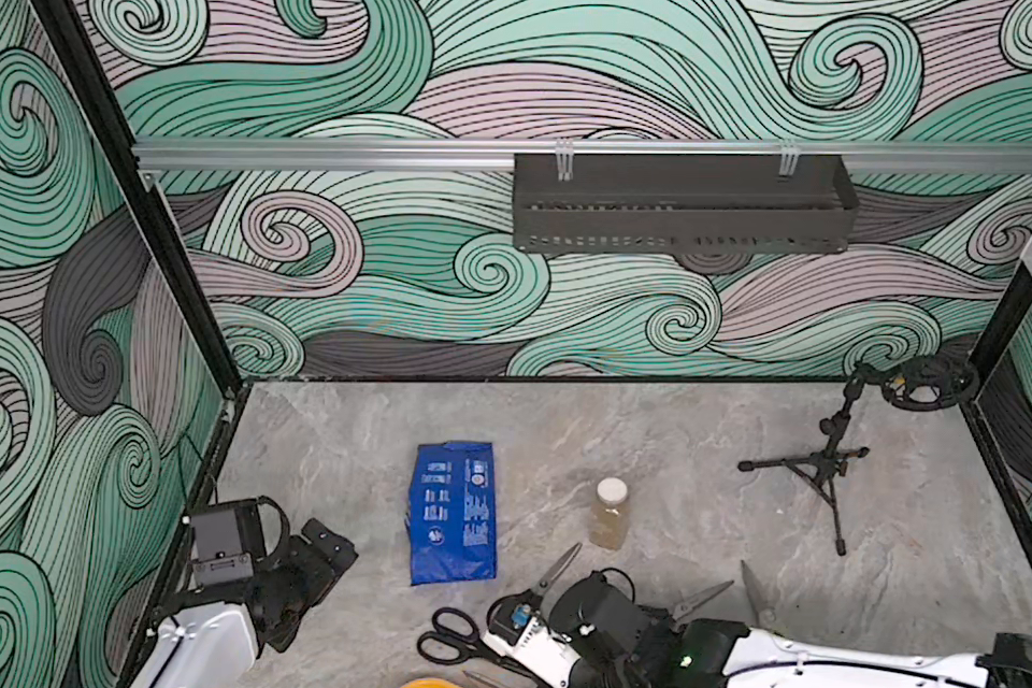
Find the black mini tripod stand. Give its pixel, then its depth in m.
(934, 384), 0.843 m
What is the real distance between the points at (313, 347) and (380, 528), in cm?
34.9
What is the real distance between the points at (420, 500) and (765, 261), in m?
0.593
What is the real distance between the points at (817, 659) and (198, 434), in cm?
99.7
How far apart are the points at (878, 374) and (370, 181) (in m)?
0.684
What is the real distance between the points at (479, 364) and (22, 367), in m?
0.614
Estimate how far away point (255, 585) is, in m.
0.673
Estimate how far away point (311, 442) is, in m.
1.162
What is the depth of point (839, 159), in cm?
95.0
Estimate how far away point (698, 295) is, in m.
1.168
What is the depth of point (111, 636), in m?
0.965
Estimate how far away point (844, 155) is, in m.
0.962
